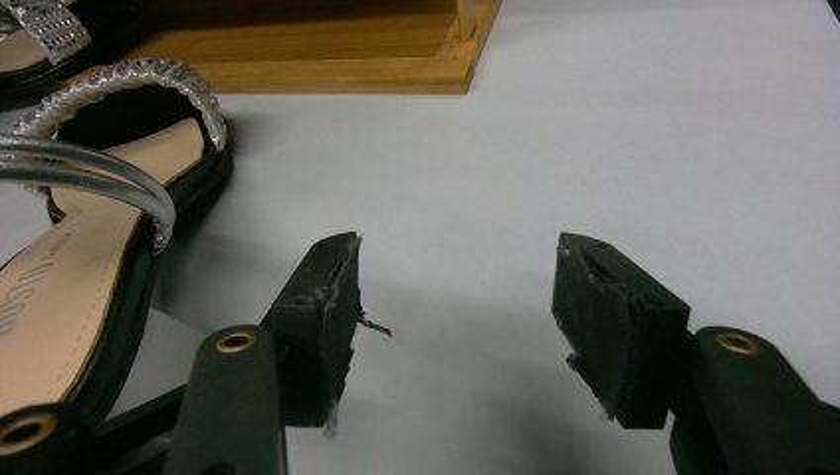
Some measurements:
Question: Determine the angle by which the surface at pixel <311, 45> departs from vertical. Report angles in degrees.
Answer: 89

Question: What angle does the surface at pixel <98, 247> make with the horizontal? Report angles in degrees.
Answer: 16

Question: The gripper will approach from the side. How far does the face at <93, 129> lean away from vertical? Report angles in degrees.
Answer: 26

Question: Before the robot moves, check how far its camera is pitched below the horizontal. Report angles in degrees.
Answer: 49

